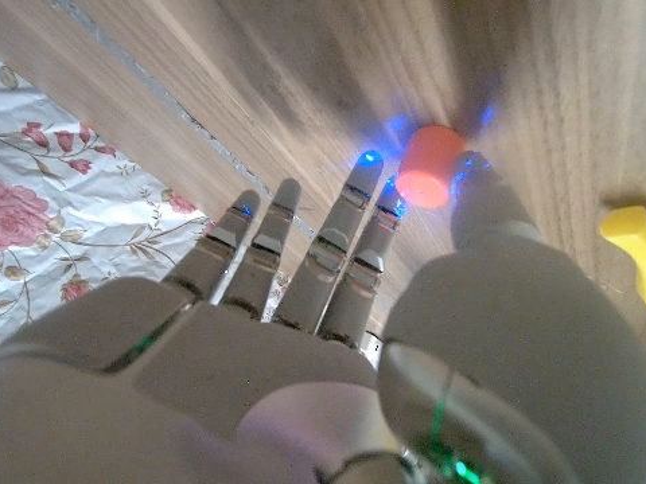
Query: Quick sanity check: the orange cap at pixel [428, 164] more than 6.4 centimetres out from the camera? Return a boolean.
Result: true
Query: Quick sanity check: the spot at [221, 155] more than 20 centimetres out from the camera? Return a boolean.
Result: true
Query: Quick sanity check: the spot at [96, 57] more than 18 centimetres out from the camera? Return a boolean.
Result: true
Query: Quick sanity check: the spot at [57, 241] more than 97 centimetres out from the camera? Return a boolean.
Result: false
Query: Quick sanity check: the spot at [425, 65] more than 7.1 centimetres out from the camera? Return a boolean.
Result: true
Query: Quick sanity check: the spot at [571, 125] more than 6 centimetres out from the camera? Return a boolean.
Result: true
